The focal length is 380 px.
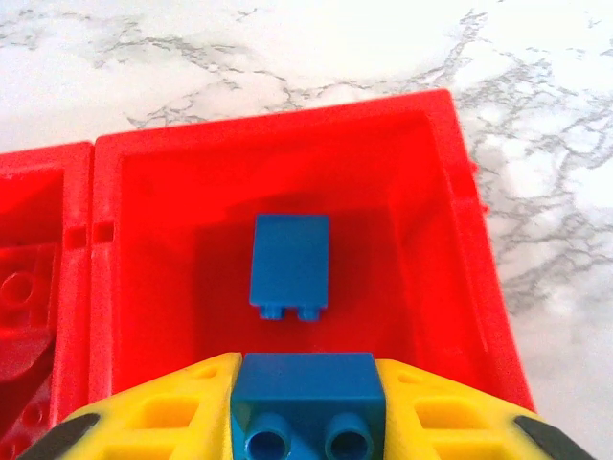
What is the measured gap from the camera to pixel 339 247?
0.187 m

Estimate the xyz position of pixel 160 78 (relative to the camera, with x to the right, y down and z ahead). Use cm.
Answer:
(-8.8, -9.4, 22.6)

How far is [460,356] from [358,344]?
62mm

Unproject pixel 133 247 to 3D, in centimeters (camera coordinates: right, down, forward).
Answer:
(-5.6, 0.5, 12.3)

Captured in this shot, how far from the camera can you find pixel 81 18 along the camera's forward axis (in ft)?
0.798

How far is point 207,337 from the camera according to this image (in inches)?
6.99

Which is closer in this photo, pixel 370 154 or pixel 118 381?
pixel 118 381

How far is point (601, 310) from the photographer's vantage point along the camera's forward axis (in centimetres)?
17.5

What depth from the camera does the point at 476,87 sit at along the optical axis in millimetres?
211

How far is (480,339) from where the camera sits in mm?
104

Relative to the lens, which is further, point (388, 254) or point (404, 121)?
point (388, 254)

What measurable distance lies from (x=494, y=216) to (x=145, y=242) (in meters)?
0.164

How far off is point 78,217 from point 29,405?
0.317ft

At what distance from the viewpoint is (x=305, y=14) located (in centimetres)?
23.3

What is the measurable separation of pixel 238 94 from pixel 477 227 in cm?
16.2

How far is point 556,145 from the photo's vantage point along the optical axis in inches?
7.84

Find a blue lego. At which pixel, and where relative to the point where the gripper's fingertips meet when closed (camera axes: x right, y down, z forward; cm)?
(306, 397), offset (0.0, -0.4, -2.0)
